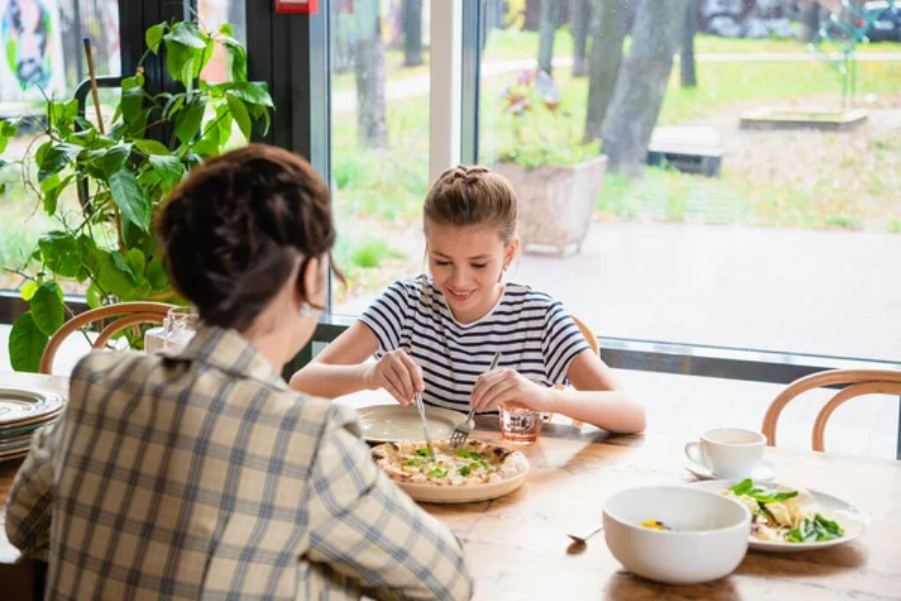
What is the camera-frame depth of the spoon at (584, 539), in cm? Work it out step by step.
Edge pixels: (567, 537), (602, 529)
Physical size across the line of sight: about 4.7 cm
Apparent size = sqrt((602 - 567)^2 + (537 - 529)^2) = 36 px
Focal length: about 1130 px
Depth = focal length * physical size / apparent size = 1130 * 4.7 / 36 = 147.5 cm
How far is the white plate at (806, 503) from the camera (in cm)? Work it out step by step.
Edge pixels: (690, 484), (864, 527)
Physical size across the line of sight: about 24.4 cm
Apparent size = sqrt((864 - 690)^2 + (527 - 484)^2) = 179 px
Depth = focal length * physical size / apparent size = 1130 * 24.4 / 179 = 154.0 cm
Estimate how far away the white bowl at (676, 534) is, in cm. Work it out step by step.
Edge pixels: (602, 529), (750, 529)
Physical size across the line of sight: about 17.3 cm
Apparent size = 750 - 602 = 148 px
Depth = focal length * physical size / apparent size = 1130 * 17.3 / 148 = 132.1 cm
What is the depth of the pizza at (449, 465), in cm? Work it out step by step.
Edge pixels: (377, 463), (526, 459)
Physical size across the line of sight: about 22.7 cm
Apparent size = sqrt((526 - 377)^2 + (463 - 459)^2) = 149 px
Depth = focal length * physical size / apparent size = 1130 * 22.7 / 149 = 172.2 cm
